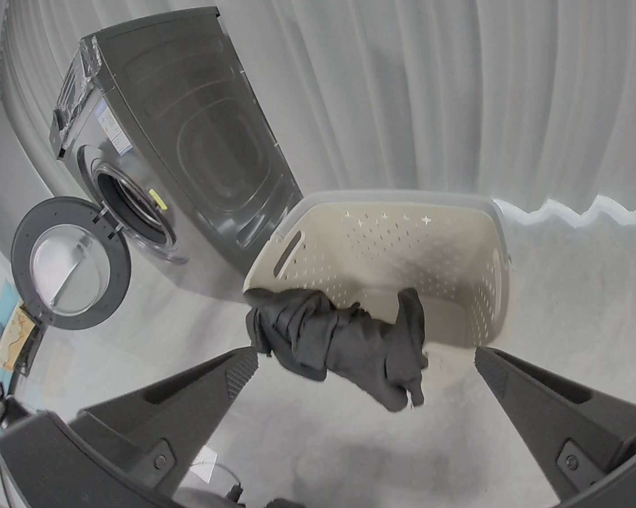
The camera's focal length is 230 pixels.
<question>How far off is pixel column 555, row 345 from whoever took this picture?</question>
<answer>Looks like 35.6 cm.</answer>
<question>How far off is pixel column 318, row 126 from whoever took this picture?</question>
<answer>Looks like 68.1 cm.</answer>
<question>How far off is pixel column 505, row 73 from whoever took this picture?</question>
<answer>Looks like 32.2 cm.</answer>
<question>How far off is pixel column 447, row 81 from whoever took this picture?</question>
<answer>Looks like 41.2 cm.</answer>
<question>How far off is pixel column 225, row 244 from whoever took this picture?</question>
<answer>Looks like 57.1 cm.</answer>
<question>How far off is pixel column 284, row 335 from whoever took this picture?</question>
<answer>Looks like 31.8 cm.</answer>
